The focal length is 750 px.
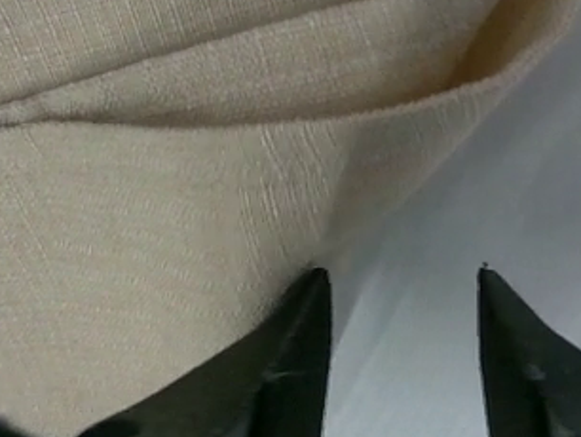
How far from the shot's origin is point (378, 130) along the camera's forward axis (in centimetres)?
13.1

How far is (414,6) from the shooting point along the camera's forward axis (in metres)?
0.13

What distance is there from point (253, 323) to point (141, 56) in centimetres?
6.2

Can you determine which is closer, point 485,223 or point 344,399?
point 485,223

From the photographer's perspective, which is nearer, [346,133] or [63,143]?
[346,133]

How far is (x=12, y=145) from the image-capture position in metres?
0.16

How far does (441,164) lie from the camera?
14.5 centimetres

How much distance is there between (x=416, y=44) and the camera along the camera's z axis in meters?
0.13

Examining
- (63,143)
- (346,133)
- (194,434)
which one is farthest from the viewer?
(63,143)

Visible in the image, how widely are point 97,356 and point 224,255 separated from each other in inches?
1.89

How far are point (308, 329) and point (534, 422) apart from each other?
0.159ft

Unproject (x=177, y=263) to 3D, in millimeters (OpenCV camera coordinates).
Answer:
(-22, 9, 158)

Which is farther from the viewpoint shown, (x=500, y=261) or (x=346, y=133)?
(x=500, y=261)

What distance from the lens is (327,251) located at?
150mm

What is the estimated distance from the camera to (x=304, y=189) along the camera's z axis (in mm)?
138

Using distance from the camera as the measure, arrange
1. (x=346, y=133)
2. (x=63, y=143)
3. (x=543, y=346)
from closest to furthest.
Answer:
(x=543, y=346)
(x=346, y=133)
(x=63, y=143)

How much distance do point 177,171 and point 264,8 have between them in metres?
0.04

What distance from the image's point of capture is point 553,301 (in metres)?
0.16

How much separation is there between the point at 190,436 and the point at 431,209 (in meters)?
0.09

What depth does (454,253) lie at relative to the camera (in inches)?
6.24

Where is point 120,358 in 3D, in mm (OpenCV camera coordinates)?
(-38, 31, 179)

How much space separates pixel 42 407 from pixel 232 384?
120 mm

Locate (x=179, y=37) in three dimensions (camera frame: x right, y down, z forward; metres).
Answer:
(-0.020, -0.034, 0.140)
